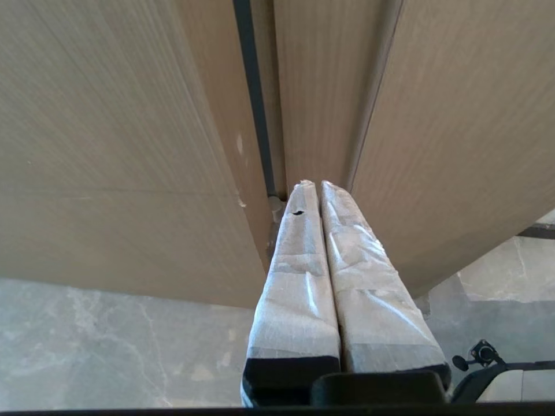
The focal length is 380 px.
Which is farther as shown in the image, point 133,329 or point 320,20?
point 133,329

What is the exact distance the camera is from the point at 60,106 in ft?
0.611

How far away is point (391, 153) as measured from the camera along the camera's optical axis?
27.4cm

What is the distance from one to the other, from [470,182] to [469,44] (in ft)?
0.469

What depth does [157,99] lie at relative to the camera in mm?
172

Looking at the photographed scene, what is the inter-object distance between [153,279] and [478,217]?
1.403 ft

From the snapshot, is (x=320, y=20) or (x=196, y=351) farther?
(x=196, y=351)

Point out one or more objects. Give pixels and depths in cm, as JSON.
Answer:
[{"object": "wood-grain panel", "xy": [88, 144], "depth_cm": 21.6}]

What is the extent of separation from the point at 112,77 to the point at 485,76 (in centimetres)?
18.4

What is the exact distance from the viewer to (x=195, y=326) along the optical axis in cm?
67.3

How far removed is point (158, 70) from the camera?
15.2 cm

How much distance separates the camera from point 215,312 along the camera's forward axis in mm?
686

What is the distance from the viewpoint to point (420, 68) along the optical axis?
7.87 inches

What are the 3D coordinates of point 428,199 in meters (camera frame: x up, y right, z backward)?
(0.007, 0.135, -0.334)

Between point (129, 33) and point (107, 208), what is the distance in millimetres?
200

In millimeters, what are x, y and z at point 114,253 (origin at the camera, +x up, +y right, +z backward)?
(-53, -188, -440)

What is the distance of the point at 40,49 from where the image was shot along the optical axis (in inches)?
5.87

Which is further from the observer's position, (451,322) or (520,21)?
(451,322)
